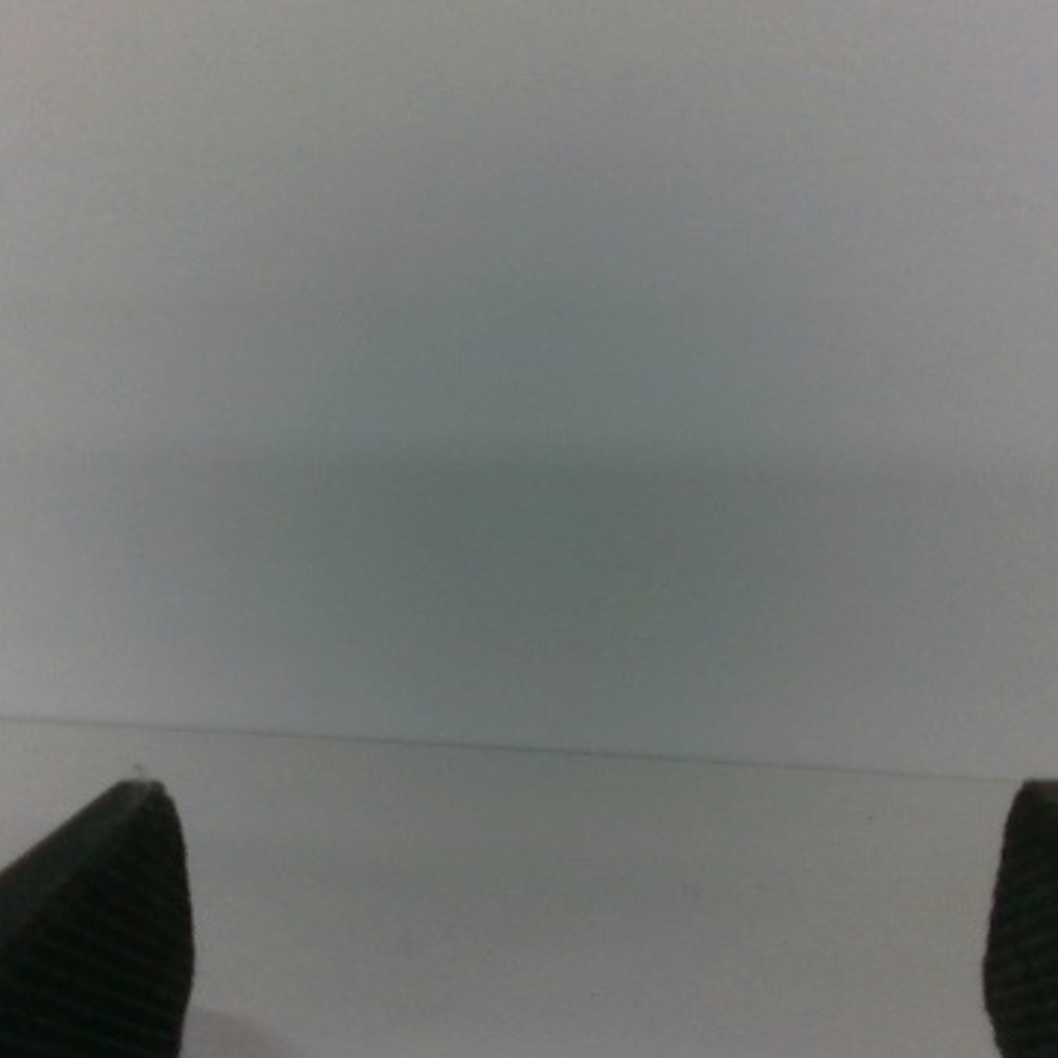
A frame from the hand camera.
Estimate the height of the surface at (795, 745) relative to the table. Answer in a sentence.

Relative to the table, the height of the surface at (795, 745) is 0.7 inches.

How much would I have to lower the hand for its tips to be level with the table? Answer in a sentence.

The tool tip's height over the table is 13.7 inches.

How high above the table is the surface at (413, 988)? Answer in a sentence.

The surface at (413, 988) is 0.0 inches above the table.

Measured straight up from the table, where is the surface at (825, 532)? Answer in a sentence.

The surface at (825, 532) is 5.5 inches above the table.

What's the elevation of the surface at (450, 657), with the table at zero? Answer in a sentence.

Measured up from the table, the surface at (450, 657) is at 2.4 inches.

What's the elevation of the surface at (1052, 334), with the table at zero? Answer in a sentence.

The surface at (1052, 334) is 9.3 inches above the table.

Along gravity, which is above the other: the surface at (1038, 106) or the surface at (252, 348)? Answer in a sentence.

Of the surface at (1038, 106) and the surface at (252, 348), the surface at (1038, 106) is higher.

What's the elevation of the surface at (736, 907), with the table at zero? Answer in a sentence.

The surface at (736, 907) is 0.0 inches above the table.

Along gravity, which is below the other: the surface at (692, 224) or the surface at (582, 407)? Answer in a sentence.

Of the surface at (692, 224) and the surface at (582, 407), the surface at (582, 407) is lower.

